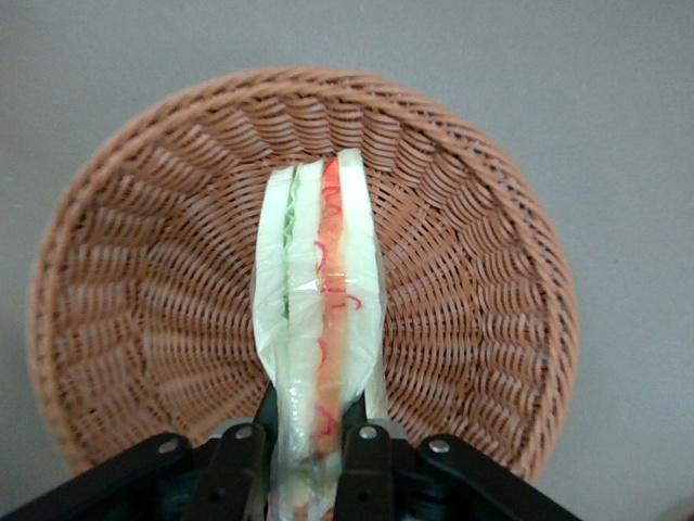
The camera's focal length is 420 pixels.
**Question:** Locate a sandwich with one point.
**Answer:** (322, 315)

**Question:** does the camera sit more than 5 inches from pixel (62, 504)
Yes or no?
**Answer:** No.

